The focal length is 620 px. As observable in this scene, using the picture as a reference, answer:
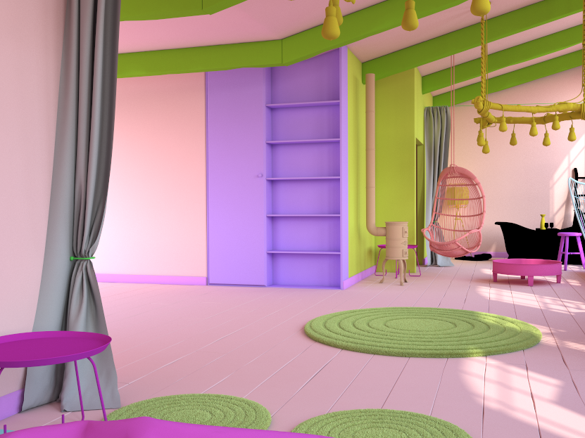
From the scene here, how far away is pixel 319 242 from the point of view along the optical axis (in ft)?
26.4

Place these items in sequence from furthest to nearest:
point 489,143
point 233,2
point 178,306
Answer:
1. point 489,143
2. point 178,306
3. point 233,2

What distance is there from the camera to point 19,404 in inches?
126

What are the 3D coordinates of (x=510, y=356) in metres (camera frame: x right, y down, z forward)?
(1.48, 0.94, 4.23)

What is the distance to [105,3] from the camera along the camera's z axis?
3.51 metres

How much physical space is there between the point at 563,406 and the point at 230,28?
5001 mm

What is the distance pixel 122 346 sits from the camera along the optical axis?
15.4 ft

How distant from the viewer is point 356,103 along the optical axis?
27.9 ft

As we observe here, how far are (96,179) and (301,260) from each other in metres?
4.82

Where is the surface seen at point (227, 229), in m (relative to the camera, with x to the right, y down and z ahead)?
(-0.85, 0.14, 8.17)

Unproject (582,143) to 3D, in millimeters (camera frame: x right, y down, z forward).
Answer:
(5538, -1438, 11812)

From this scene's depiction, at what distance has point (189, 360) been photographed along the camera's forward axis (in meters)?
4.24

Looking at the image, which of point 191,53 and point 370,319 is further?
point 191,53

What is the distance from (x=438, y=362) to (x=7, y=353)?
8.66ft

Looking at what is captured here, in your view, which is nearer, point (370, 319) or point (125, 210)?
point (370, 319)

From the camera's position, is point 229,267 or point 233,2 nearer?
point 233,2

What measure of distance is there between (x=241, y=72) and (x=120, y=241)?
286 centimetres

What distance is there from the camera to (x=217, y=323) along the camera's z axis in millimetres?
5555

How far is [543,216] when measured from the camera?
438 inches

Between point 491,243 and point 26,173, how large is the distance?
10.6 m

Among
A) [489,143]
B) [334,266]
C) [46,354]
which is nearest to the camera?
[46,354]

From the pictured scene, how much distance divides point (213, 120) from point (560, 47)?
5.75 meters

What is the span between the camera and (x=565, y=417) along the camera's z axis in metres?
3.02
